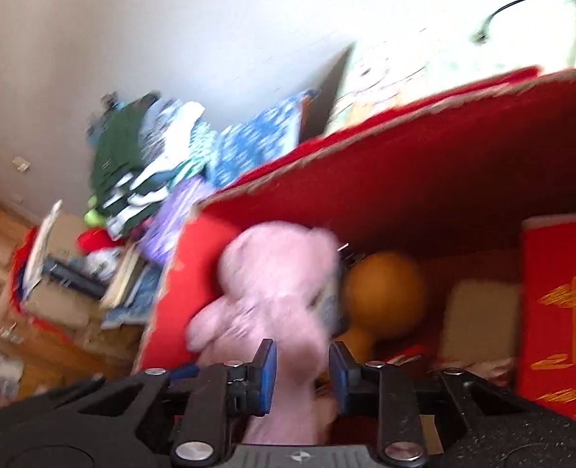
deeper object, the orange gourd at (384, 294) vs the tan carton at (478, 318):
orange gourd
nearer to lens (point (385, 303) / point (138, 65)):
point (385, 303)
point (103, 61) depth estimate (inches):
28
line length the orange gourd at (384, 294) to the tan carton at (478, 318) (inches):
2
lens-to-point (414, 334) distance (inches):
8
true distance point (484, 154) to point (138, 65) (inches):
31
